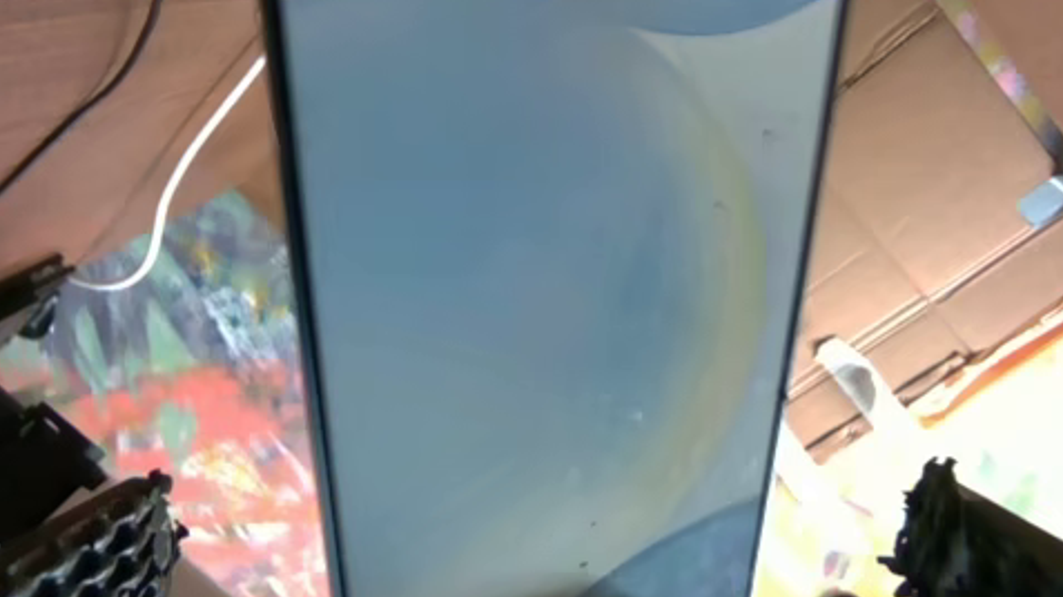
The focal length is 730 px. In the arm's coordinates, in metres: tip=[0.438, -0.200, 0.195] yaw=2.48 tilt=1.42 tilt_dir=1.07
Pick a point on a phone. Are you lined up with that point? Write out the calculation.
Phone: at (553, 18)
Where the gripper would land if lowered straight down: (385, 404)
Error right in the picture ~ 0.048 m
Error up in the picture ~ -0.002 m
Picture right, in the arm's axes = (cos(yaw), sin(yaw)) = (cos(2.48), sin(2.48)) = (-0.789, 0.614)
Picture up, in the arm's axes = (-sin(yaw), cos(yaw)) = (-0.614, -0.789)
Move = error right * picture right + error up * picture up = 0.048 * (-0.789, 0.614) + (-0.002) * (-0.614, -0.789) = (-0.037, 0.031) m
Target = tip + move = (0.438, -0.200) + (-0.037, 0.031) = (0.401, -0.169) m
Distance to move = sqrt((-0.037)**2 + 0.031**2) = 0.048 m
Lined up (within 0.02 m)? 0.048 >= 0.02, so no
